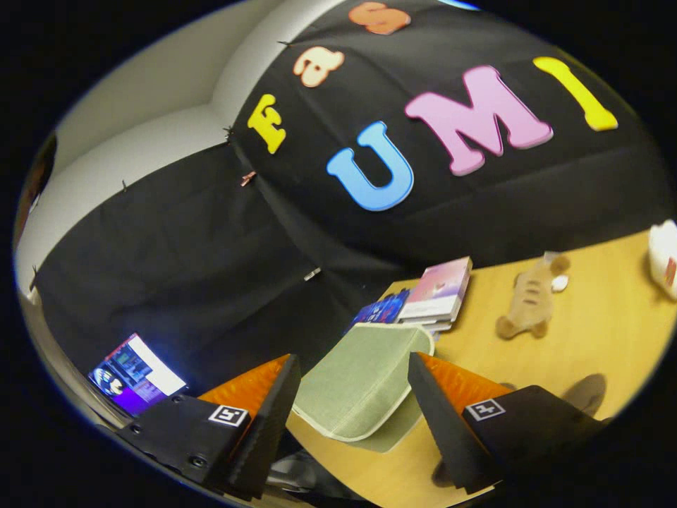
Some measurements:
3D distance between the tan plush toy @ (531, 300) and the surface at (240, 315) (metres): 1.11
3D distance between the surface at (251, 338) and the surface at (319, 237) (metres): 0.68
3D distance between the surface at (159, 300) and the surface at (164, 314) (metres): 0.08
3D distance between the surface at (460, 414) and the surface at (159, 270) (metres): 1.27
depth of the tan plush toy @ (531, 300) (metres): 0.33
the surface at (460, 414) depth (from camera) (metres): 0.06
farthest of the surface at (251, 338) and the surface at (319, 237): surface at (319, 237)
